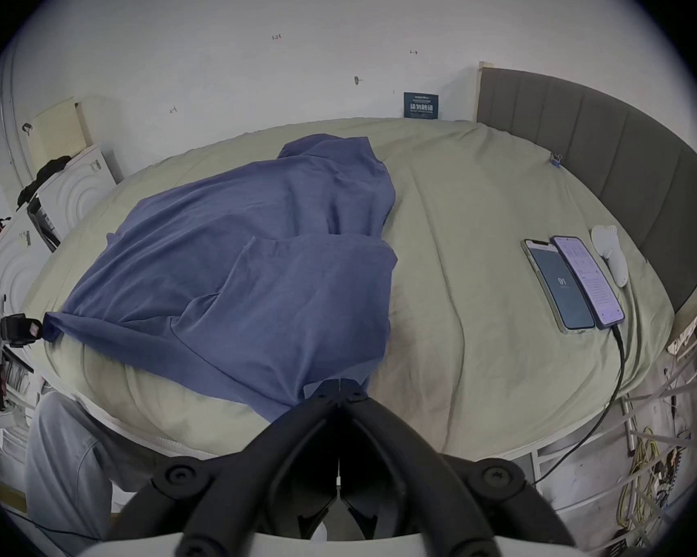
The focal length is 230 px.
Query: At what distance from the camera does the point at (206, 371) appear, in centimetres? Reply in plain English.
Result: From the viewpoint of this photo, the point at (206, 371) is 15.7 centimetres away.
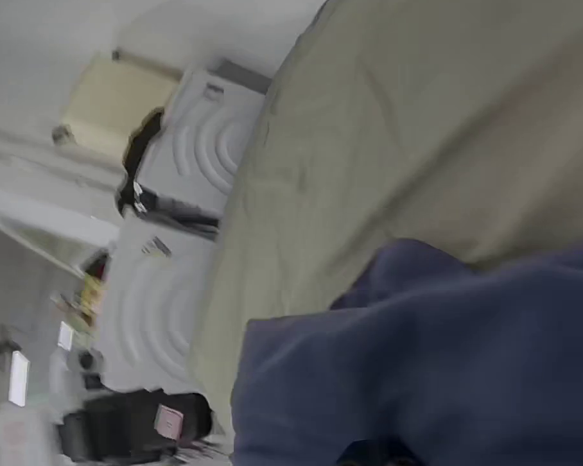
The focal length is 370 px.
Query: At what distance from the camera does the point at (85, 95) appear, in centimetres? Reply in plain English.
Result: From the viewpoint of this photo, the point at (85, 95) is 142.4 centimetres away.
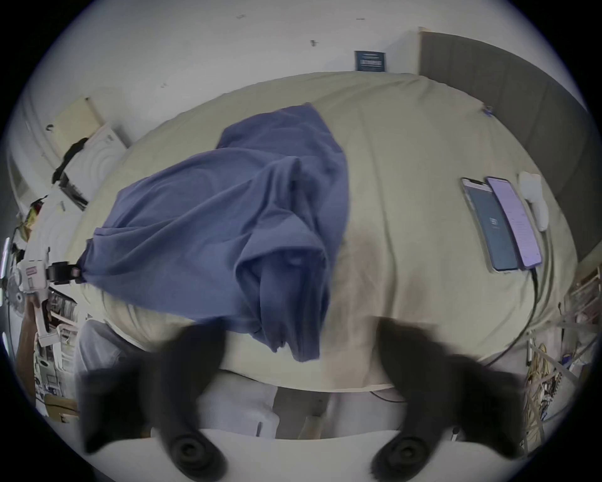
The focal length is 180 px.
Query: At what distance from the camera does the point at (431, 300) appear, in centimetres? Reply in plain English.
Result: From the viewpoint of this photo, the point at (431, 300) is 12.8 centimetres away.
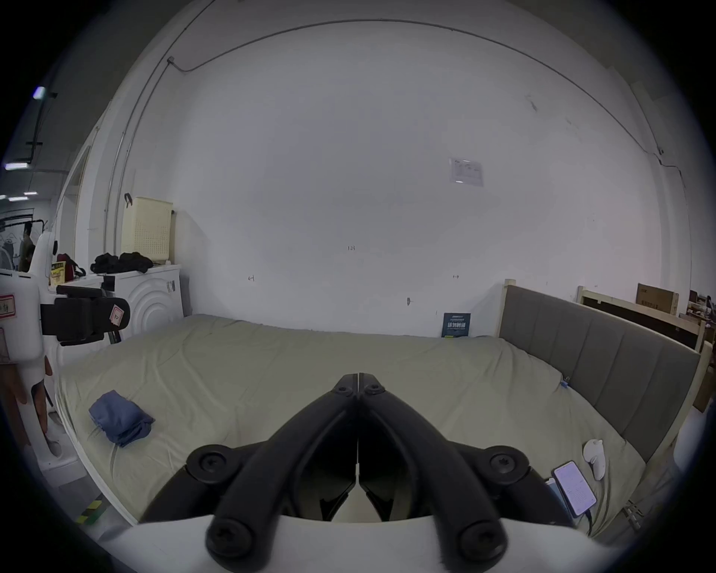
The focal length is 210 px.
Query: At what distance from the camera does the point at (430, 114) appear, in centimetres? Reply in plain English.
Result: From the viewpoint of this photo, the point at (430, 114) is 100.4 centimetres away.
